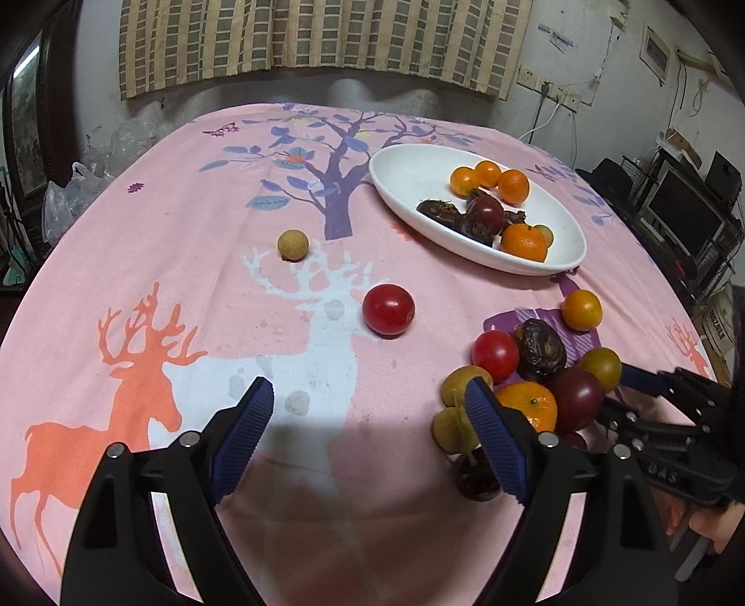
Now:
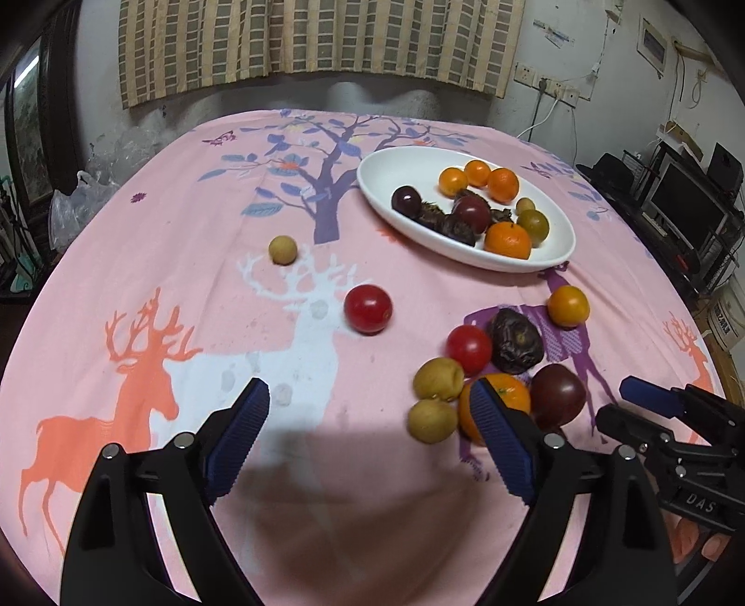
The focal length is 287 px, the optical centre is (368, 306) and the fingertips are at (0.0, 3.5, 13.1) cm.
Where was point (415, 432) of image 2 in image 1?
[443, 442]
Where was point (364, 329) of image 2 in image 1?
[385, 332]
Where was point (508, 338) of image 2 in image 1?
[535, 345]
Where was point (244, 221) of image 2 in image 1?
[249, 214]
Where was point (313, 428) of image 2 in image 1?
[332, 438]
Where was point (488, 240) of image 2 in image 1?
[505, 242]
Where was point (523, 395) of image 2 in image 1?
[552, 403]
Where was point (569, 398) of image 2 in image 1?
[591, 404]
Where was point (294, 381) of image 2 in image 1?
[311, 388]
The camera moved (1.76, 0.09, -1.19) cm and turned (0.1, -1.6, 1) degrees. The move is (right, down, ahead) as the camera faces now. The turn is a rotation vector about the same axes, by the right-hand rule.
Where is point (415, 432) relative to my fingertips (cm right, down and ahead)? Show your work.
Same point in image 1: (443, 442)
Lens distortion: too large to triangulate
Estimated depth ≈ 13.9 cm
Right of the camera ≈ 2.5 cm
Down from the camera ≈ 6.6 cm
From the fingertips = (right, down, depth) - fingertips = (2.5, 6.6, 13.9) - (0.0, 3.5, 13.1) = (2.5, 3.1, 0.8) cm
Is that point where the fingertips would close? no
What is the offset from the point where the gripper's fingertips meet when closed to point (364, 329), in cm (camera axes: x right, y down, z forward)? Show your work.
Same point in image 1: (385, 332)
Lens distortion: small
Without the rotation = (385, 332) rotated by (-0.1, 1.6, -1) degrees = (394, 332)
Shift in x = 394 - 364 = 30 px
Pixels from centre = 394 - 368 = 26 px
Depth = (focal length * move right - pixels from centre * move ahead) / shift = (287 * 1.76 - 26 * (-1.19)) / 30 = (505.12 - (-30.94)) / 30 = 536.06 / 30 = 17.9 cm
Right of the camera = (x - centre x) * depth / focal length = (364 - 368) * 17.9 / 287 = -0.2 cm
Down from the camera = (y - centre y) * depth / focal length = (329 - 306) * 17.9 / 287 = 1.4 cm
From the fingertips = (right, down, depth) - fingertips = (-0.2, 1.4, 17.9) - (0.0, 3.5, 13.1) = (-0.2, -2.1, 4.8) cm
Is that point where the fingertips would close? no
